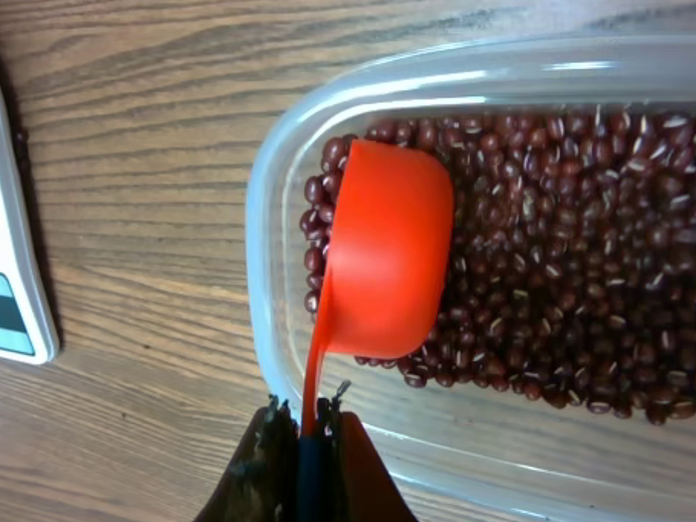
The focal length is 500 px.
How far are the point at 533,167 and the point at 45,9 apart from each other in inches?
9.33

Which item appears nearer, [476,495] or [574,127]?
[574,127]

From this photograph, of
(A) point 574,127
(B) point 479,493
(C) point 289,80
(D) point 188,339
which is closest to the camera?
(A) point 574,127

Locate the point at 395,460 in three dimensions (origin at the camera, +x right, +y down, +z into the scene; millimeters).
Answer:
(22, 93, 235)

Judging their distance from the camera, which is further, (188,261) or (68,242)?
(68,242)

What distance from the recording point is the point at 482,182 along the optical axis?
6.07 inches

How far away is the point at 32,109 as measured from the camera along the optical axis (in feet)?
0.820

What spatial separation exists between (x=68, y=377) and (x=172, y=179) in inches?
6.29

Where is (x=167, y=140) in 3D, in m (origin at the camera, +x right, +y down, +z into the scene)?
(-0.085, -0.057, 0.227)

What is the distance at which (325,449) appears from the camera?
0.078m

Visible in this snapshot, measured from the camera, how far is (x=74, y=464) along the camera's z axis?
1.069ft

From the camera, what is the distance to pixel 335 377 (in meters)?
0.232

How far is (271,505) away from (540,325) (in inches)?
4.85

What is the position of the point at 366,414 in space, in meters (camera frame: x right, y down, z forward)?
(0.008, 0.071, 0.233)

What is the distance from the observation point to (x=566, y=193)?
0.147m

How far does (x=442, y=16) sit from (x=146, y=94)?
0.137m

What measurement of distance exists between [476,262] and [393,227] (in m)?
0.042

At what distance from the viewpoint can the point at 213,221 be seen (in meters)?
0.232

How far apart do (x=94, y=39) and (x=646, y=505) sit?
0.312m

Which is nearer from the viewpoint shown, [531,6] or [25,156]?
[531,6]

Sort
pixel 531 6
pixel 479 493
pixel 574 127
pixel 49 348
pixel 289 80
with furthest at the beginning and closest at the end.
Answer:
pixel 49 348 → pixel 479 493 → pixel 289 80 → pixel 531 6 → pixel 574 127

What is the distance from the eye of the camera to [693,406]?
151 mm

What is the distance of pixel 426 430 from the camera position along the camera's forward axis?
8.85 inches
